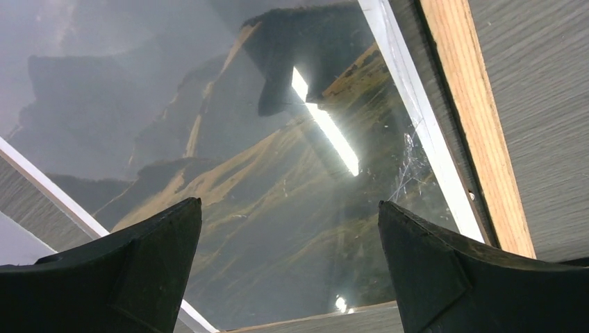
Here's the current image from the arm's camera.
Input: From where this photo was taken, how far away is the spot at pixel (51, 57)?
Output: The spot at pixel (51, 57) sits about 19.1 cm away.
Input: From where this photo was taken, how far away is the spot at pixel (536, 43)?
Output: The spot at pixel (536, 43) sits about 14.2 cm away.
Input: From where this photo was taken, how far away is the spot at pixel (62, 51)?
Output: The spot at pixel (62, 51) sits about 18.7 cm away.
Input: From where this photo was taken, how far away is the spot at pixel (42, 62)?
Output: The spot at pixel (42, 62) sits about 19.4 cm away.
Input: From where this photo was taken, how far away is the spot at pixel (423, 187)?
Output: The spot at pixel (423, 187) sits about 19.7 cm away.
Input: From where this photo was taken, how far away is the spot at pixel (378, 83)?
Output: The spot at pixel (378, 83) sits about 16.5 cm away.
